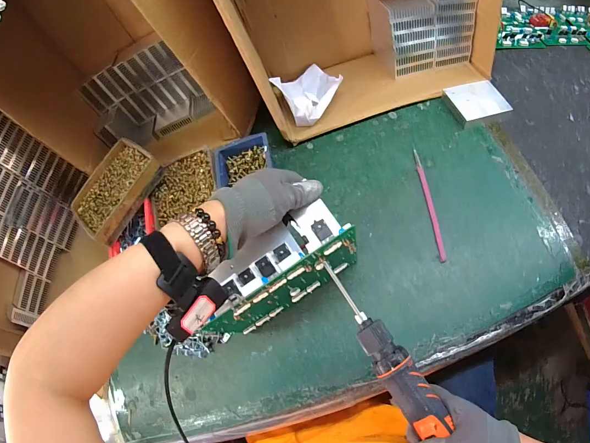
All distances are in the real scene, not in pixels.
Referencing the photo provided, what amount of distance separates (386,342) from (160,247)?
0.761 feet

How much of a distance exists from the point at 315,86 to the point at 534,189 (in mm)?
437

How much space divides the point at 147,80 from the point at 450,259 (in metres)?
0.642

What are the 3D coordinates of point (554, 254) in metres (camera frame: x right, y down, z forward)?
(0.383, 0.041, 0.390)

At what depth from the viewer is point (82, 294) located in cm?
21.0

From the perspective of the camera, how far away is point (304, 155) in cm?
57.2

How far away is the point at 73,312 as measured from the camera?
200 millimetres

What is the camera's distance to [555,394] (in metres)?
0.815

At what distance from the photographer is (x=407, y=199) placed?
0.491 metres

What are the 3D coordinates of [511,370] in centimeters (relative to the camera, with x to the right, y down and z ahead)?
(75.5, 51.6, 92.3)

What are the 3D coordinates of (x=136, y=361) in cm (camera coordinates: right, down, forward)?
(-27.8, 22.9, 49.6)

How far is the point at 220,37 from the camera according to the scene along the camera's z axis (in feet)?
1.483

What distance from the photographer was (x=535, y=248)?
0.405m

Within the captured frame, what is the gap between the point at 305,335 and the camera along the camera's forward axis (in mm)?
450

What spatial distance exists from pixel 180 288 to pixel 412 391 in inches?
9.28

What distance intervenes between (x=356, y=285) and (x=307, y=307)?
0.252ft

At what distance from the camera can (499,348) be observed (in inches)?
37.95
